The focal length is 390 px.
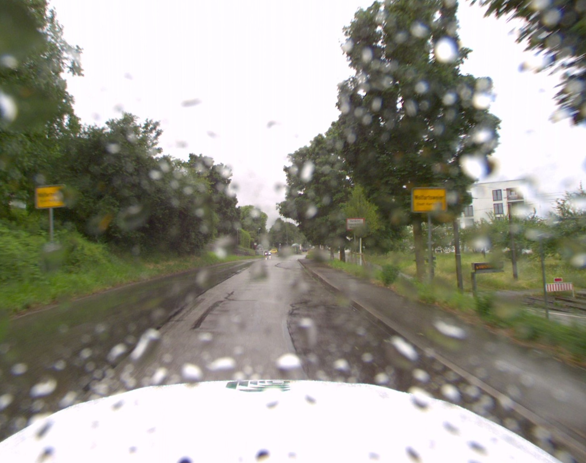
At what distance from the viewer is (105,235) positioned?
1563 cm

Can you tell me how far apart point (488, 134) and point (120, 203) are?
1421 cm

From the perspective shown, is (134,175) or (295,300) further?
(134,175)

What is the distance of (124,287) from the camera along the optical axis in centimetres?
1248

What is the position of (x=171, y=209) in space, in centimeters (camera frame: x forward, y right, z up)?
(1980, -642, 112)

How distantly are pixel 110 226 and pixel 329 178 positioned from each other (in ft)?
58.6

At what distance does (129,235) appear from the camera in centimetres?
1675

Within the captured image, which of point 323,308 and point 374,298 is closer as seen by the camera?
point 323,308

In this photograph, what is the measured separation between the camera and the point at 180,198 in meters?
19.7

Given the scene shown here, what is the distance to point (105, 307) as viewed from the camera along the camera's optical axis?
14.2 meters

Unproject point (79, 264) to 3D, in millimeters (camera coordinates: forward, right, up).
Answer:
(12480, -7210, -1113)

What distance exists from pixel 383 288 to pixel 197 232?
2030 cm

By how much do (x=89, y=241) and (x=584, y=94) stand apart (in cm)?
1539

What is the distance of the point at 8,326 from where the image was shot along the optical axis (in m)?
7.18

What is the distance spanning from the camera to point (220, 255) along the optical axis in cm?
4037

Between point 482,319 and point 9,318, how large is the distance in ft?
27.9

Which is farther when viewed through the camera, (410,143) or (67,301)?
(410,143)

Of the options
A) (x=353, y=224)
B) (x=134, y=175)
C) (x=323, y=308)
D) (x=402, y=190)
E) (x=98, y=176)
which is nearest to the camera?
(x=323, y=308)

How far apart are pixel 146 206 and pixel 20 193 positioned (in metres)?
5.70

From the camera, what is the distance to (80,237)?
14.0 m

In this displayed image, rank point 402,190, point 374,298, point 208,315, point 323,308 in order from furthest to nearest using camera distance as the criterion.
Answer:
point 402,190, point 374,298, point 323,308, point 208,315

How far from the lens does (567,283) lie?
31633mm

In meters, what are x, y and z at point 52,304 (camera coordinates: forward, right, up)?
(8.65, -5.69, -1.68)
